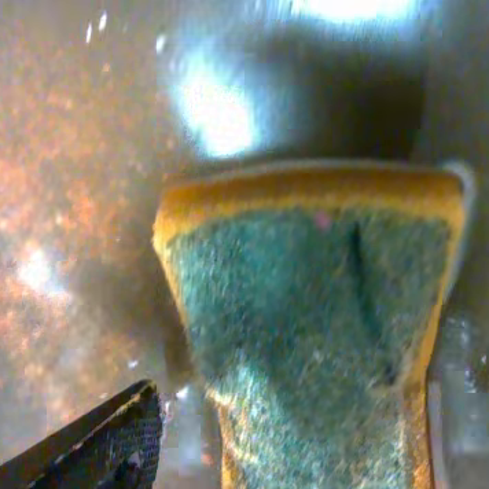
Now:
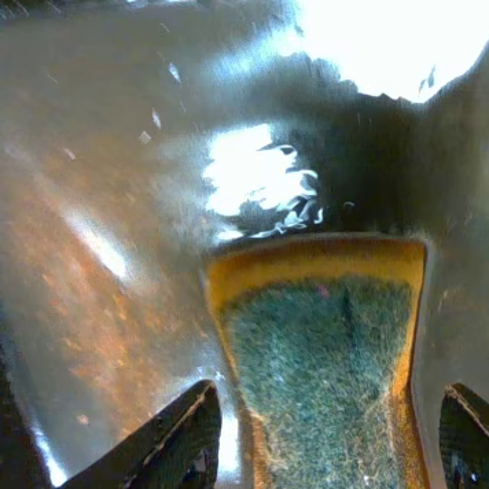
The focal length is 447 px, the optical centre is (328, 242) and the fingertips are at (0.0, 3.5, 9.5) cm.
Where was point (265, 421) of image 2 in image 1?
[230, 404]
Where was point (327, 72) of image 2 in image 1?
out of view
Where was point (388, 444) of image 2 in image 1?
[395, 444]
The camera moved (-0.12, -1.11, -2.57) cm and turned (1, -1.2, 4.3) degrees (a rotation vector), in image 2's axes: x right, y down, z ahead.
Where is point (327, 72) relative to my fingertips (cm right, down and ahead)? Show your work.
In image 1: out of view, so can't triangulate
Estimated depth ~ 10.4 cm
Right of the camera = (x - centre x) * depth / focal length = (327 - 328) * 10.4 / 447 = 0.0 cm
Down from the camera = (y - centre y) * depth / focal length = (72 - 242) * 10.4 / 447 = -4.0 cm
From the fingertips = (right, down, depth) - fingertips = (0.0, -4.0, 10.4) - (0.0, 3.5, 9.5) = (0.0, -7.5, 0.9) cm
Is that point where the fingertips would close? no
